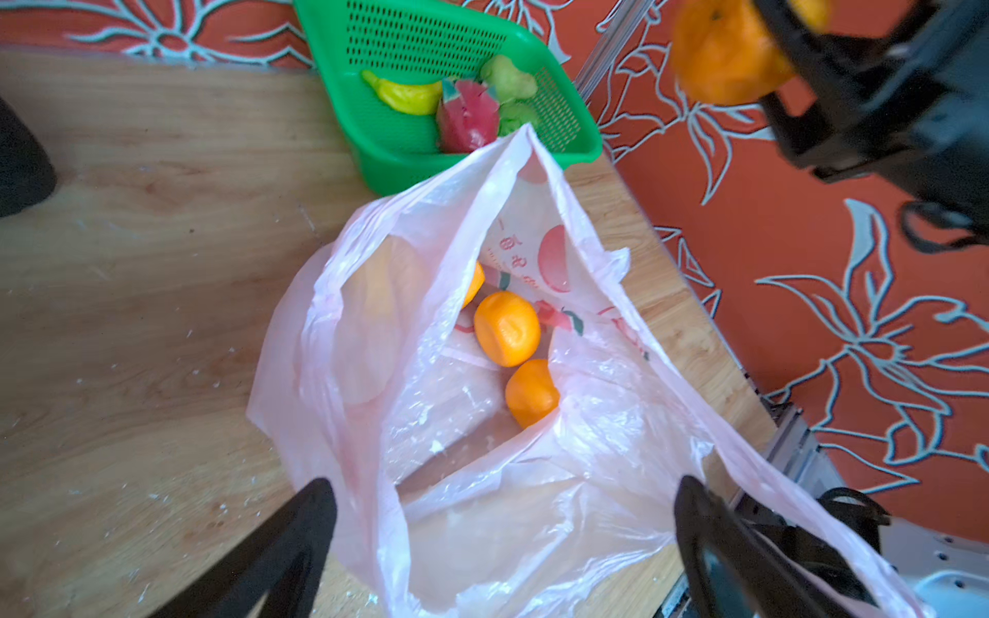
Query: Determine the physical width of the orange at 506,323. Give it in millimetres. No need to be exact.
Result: 68 mm
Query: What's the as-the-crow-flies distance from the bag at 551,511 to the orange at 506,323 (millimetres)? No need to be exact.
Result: 160 mm
